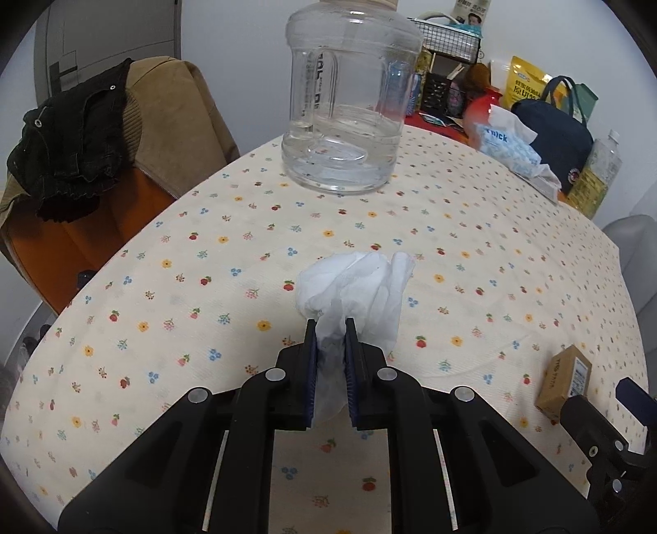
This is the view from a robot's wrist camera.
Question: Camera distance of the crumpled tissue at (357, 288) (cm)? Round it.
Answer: approx. 13 centimeters

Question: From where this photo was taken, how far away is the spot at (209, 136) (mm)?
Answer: approx. 323 millimeters

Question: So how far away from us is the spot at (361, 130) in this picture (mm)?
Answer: approx. 196 millimeters

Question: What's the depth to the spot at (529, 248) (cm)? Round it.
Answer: approx. 21 centimeters

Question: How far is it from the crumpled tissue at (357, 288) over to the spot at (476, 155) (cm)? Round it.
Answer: approx. 39 centimeters

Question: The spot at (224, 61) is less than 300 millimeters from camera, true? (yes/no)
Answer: no

